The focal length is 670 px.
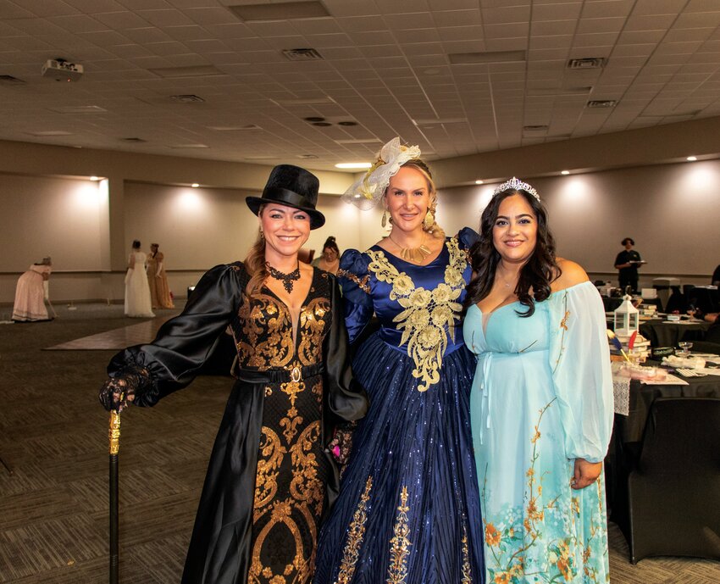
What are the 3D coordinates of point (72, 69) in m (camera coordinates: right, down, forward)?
(-3.75, -2.90, 8.74)

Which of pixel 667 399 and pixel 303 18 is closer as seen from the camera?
pixel 667 399

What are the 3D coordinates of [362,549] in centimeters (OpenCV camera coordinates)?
(1, 87, 226)

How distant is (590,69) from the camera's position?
29.6ft

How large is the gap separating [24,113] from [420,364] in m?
11.8

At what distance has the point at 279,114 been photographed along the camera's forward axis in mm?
11914

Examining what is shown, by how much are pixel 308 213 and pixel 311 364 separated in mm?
515

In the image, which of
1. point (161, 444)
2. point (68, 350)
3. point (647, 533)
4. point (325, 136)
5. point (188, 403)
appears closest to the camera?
point (647, 533)

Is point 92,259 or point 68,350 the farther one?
point 92,259

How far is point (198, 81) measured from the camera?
9695 mm

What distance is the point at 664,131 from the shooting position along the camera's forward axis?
1336cm

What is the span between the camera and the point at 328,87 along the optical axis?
995cm

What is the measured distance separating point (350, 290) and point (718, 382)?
1931 millimetres

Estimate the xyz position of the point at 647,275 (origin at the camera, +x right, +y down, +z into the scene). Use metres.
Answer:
(6.19, -0.35, 14.43)

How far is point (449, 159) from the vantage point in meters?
17.7

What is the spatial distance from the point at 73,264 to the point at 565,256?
12322mm

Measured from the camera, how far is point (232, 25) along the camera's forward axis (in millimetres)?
7270

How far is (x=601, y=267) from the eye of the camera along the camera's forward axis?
15656 millimetres

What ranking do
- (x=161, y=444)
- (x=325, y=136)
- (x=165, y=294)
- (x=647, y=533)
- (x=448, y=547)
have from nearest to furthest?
(x=448, y=547)
(x=647, y=533)
(x=161, y=444)
(x=325, y=136)
(x=165, y=294)

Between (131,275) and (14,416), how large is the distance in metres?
9.07

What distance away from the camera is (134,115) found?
12094 millimetres

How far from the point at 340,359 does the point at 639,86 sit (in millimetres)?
9442
